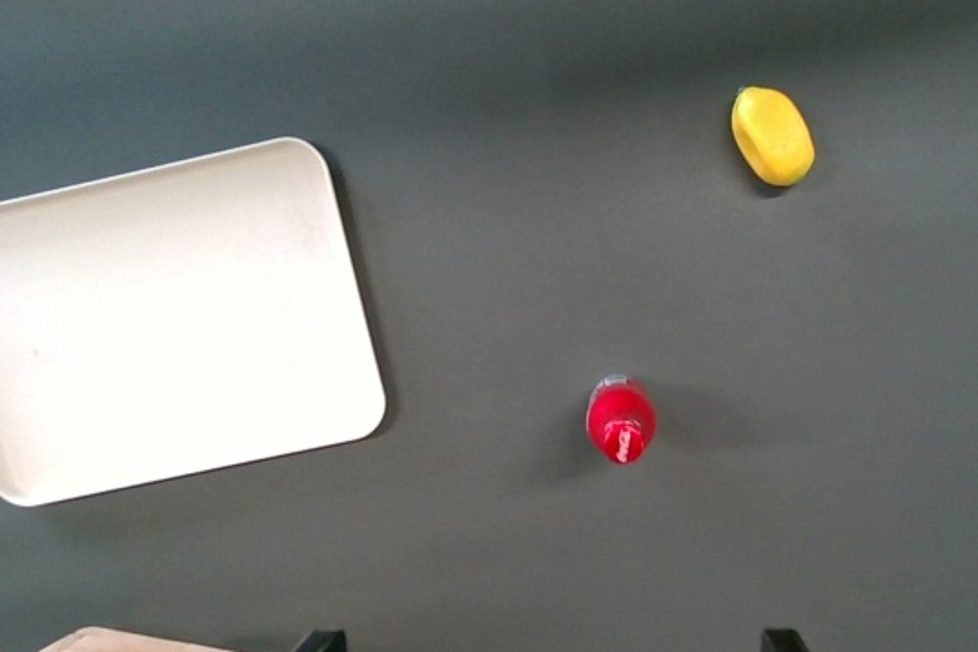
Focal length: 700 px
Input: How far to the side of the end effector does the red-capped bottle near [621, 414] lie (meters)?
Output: Right 0.028 m.
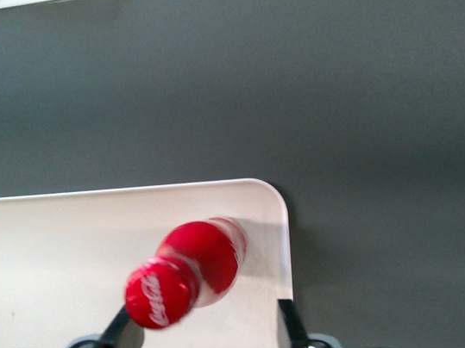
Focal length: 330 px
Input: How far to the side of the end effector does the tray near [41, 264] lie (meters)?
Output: Left 0.188 m.
